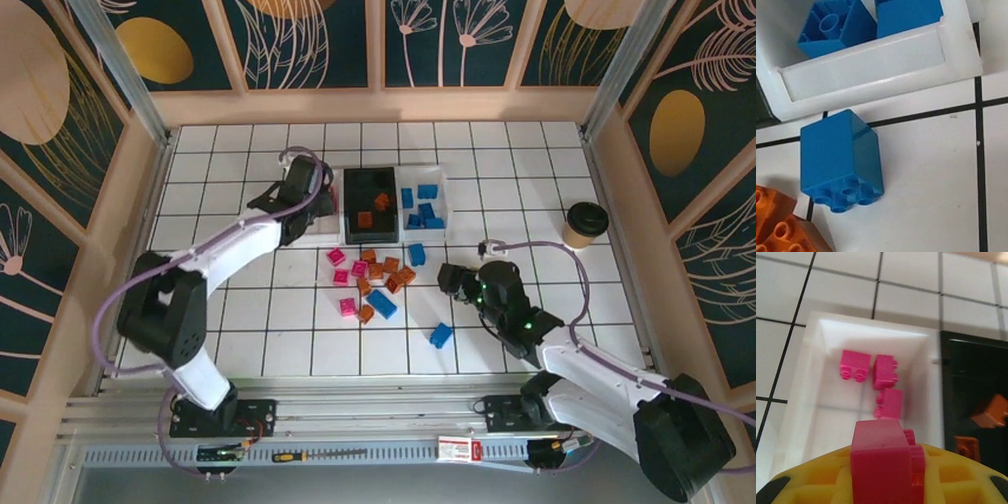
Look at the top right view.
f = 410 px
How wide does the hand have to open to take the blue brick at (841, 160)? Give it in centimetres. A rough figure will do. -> 4 cm
